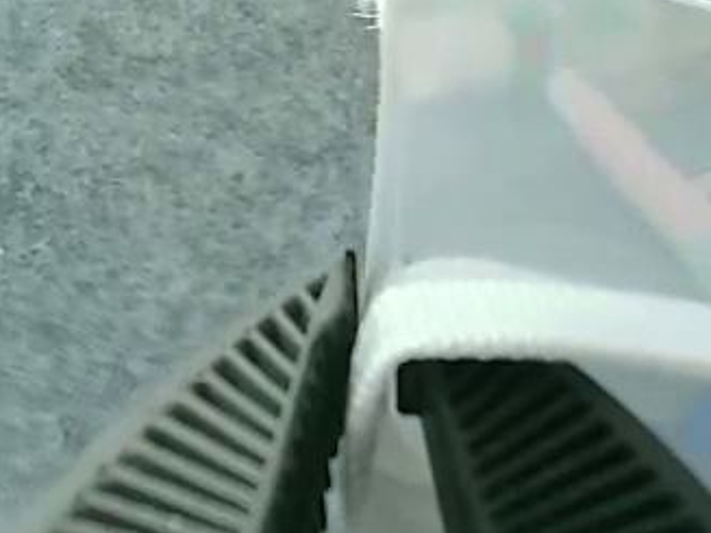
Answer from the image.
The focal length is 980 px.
If you measured from the camera, would the point at <599, 114> or the point at <185, 416> be closer? Answer: the point at <185, 416>
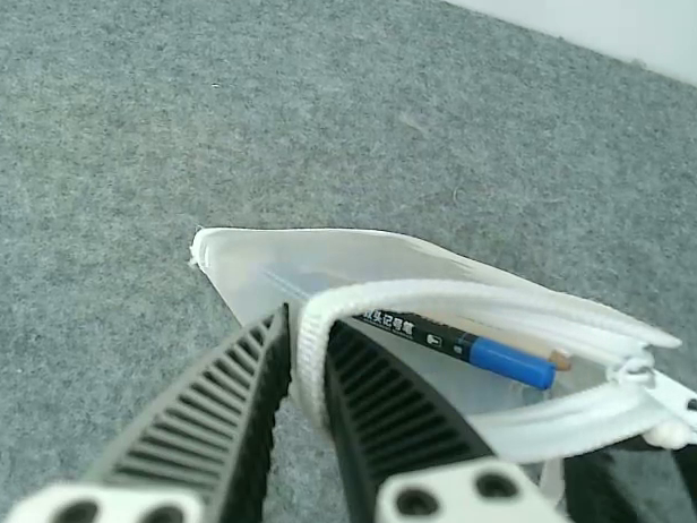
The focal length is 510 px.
If you measured from the camera, would the point at <428, 490> or the point at <693, 13> be closer? Answer: the point at <428, 490>
